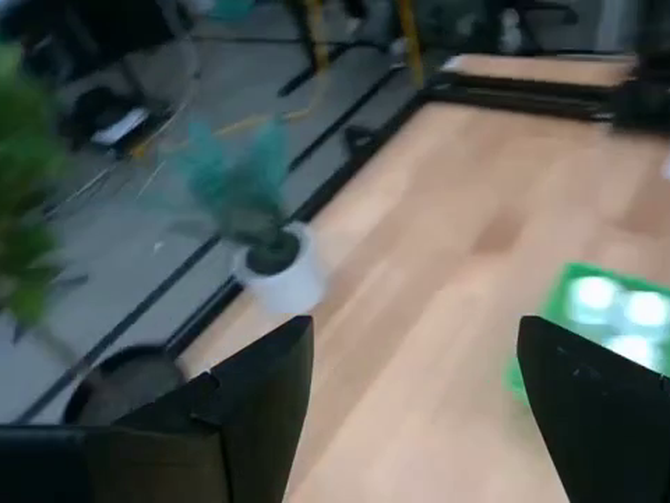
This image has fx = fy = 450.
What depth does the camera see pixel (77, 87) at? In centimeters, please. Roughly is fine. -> About 366 centimeters.
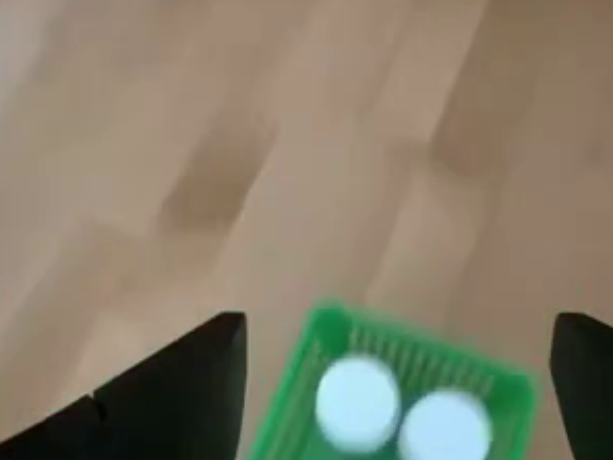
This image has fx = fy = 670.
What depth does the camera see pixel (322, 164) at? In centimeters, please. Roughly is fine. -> About 43 centimeters.
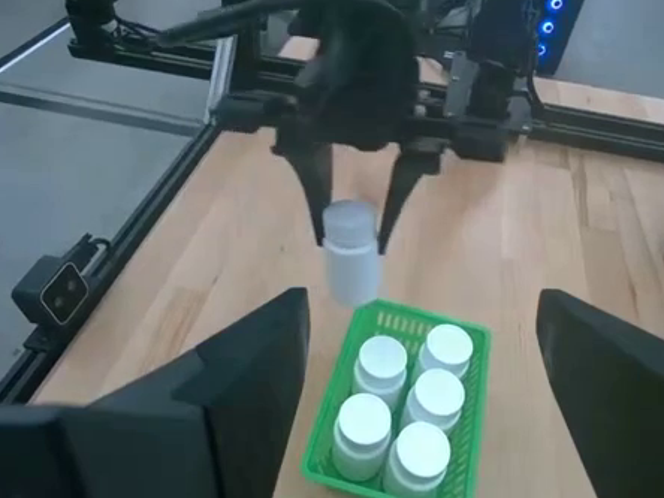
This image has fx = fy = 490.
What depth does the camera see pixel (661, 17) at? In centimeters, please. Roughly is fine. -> About 317 centimeters.
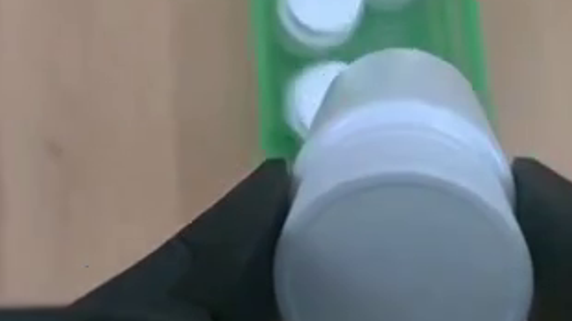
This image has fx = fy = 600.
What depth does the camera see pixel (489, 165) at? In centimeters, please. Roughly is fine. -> About 9 centimeters.
